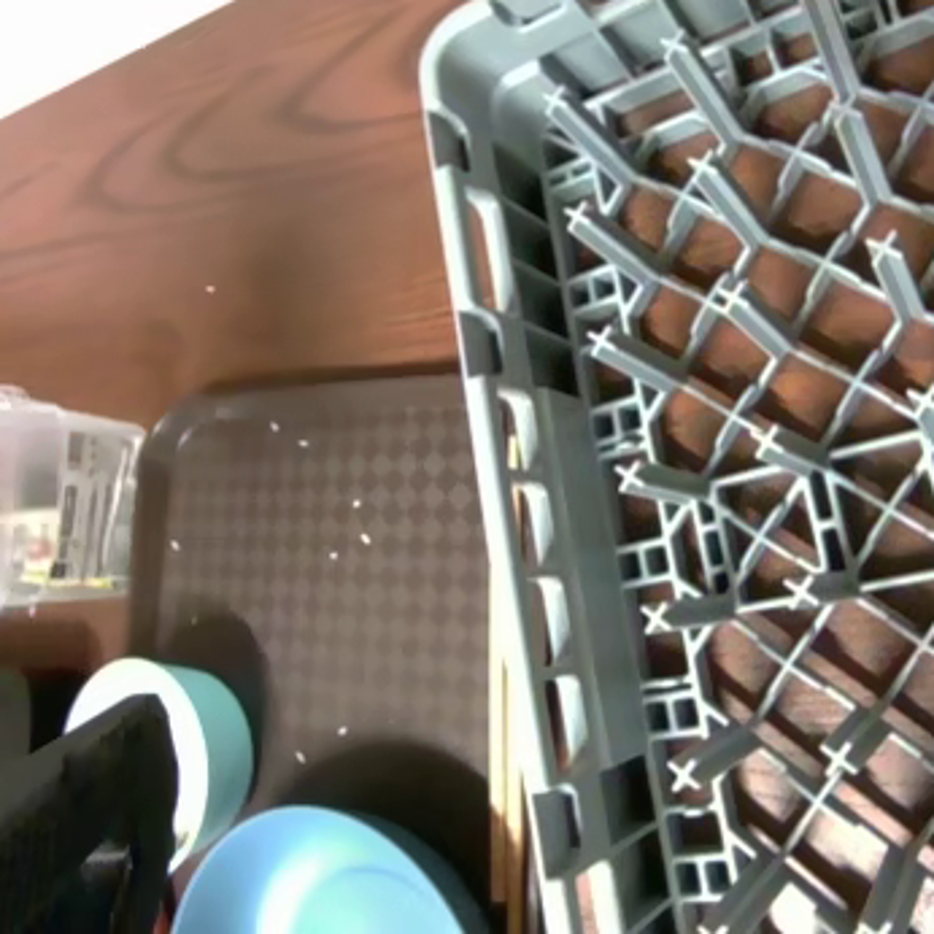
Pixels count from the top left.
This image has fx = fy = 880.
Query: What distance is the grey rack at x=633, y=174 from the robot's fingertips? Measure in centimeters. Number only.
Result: 36.3
